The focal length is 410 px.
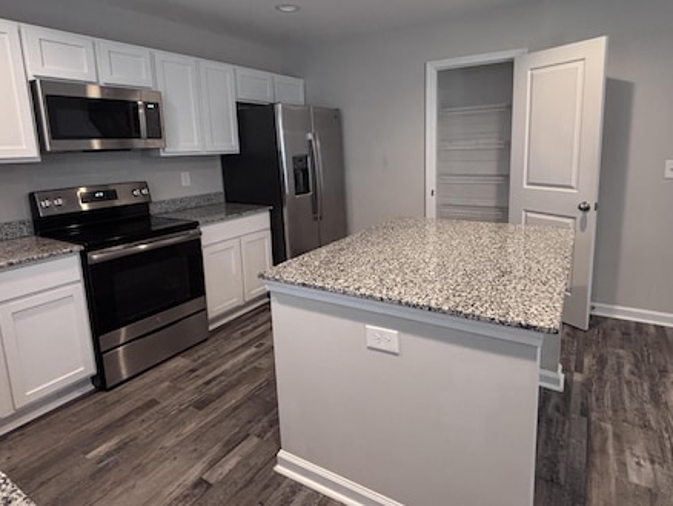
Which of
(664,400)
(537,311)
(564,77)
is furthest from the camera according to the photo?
(564,77)

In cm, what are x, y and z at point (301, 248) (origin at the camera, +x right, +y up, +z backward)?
(-30, 6, -365)

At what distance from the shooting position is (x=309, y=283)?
58.3 inches

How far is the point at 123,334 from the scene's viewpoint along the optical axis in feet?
8.24

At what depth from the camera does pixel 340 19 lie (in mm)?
3188

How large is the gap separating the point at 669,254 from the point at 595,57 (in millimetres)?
1490

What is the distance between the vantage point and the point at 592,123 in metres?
2.52

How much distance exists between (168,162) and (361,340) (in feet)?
8.25

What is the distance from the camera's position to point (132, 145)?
8.73ft

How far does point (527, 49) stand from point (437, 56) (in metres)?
0.75

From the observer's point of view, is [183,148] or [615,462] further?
[183,148]

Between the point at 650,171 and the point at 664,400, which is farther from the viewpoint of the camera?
the point at 650,171

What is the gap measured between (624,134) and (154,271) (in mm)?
3316

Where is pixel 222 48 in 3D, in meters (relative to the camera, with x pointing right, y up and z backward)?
(-1.04, 1.87, -3.58)

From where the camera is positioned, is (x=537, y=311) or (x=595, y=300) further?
(x=595, y=300)

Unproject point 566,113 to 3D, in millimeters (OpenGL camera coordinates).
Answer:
(1584, 968, -2644)

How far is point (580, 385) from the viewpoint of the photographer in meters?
2.31

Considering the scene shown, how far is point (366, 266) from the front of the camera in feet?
5.32

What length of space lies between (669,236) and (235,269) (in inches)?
125

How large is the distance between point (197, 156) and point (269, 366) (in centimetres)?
188

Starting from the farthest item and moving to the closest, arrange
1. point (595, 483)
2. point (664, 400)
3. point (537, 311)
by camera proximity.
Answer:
point (664, 400), point (595, 483), point (537, 311)

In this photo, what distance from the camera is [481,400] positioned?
1311mm

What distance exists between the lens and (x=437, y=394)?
1.39 metres
